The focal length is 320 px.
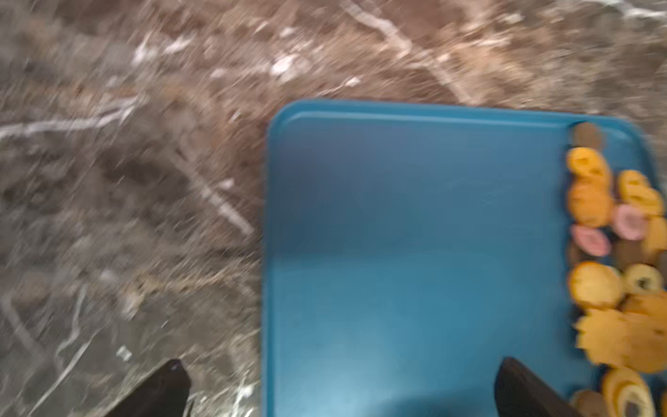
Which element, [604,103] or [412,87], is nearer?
[412,87]

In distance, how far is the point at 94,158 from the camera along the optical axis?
0.775 feet

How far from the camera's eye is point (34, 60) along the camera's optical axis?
0.801 ft

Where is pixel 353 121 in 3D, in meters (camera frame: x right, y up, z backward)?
(0.018, 0.072, -0.274)

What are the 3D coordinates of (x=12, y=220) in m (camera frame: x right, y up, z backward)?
(-0.218, -0.008, -0.219)

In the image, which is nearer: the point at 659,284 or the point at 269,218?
the point at 269,218

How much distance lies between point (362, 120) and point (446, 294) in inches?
6.00

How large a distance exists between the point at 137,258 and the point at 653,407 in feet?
1.377

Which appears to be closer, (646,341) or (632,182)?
(646,341)

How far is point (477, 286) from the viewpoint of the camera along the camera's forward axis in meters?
0.259

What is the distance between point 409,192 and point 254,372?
173 millimetres

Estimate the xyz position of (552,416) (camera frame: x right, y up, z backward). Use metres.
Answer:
(0.047, -0.042, -0.069)

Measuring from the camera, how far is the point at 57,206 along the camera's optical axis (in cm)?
22.5

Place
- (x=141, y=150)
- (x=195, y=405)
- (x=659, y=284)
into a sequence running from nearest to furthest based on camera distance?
(x=195, y=405) → (x=141, y=150) → (x=659, y=284)

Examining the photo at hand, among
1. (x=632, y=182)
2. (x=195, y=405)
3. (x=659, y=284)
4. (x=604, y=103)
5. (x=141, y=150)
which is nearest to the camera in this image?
(x=195, y=405)

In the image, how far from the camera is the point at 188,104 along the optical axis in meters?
0.257

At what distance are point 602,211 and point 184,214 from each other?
1.157 ft

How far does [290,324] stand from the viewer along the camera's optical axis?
0.229 m

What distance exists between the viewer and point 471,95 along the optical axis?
307 millimetres

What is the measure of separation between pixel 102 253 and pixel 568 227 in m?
0.380

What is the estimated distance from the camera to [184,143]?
25.0 cm

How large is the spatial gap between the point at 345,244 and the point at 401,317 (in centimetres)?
6.7

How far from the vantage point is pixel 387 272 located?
249mm
